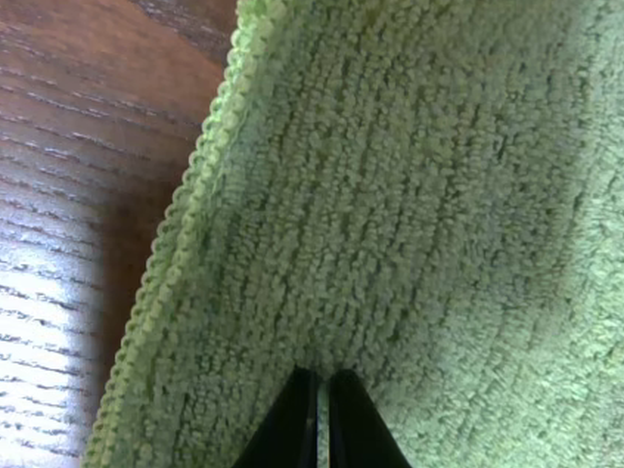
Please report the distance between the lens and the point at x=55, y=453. about 92 mm
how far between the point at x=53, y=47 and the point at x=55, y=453 about 74 mm
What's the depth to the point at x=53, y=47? about 77 mm
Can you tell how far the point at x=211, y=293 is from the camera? about 89 mm
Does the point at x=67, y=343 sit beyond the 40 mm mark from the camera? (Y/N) Y
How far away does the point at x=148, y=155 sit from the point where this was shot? about 84 mm
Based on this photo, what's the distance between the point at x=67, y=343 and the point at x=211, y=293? about 28 mm
